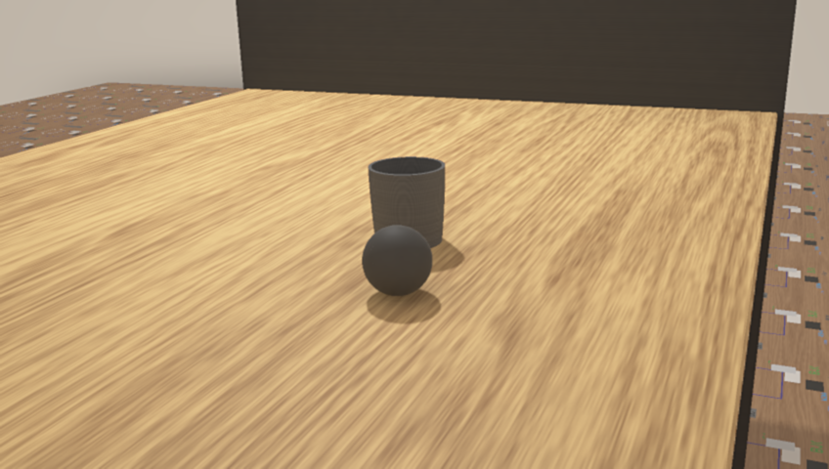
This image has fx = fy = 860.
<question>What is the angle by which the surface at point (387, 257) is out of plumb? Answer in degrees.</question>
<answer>About 25 deg</answer>
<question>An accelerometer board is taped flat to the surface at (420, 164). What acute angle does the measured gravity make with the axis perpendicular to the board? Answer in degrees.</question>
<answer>About 89 deg</answer>
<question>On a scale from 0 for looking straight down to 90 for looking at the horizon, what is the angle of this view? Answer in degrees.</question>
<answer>About 71 deg</answer>
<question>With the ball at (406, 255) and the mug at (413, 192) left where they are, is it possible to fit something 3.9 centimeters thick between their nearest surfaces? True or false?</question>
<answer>True</answer>
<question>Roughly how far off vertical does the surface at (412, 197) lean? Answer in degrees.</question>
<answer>About 2 deg</answer>
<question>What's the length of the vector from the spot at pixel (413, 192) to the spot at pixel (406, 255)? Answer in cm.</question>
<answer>About 12.2 centimeters</answer>
